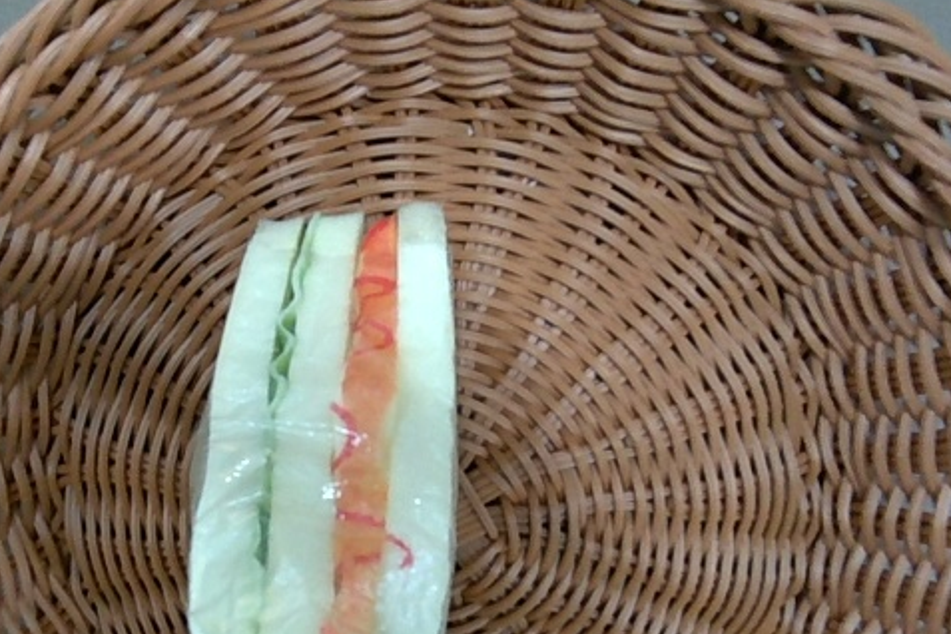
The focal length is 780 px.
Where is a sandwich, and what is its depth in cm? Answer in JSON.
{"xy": [329, 601], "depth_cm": 13.2}
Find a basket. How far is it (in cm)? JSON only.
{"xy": [730, 441], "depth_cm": 20.7}
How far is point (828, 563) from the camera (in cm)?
21.3
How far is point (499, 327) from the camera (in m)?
0.211
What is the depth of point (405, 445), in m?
0.143
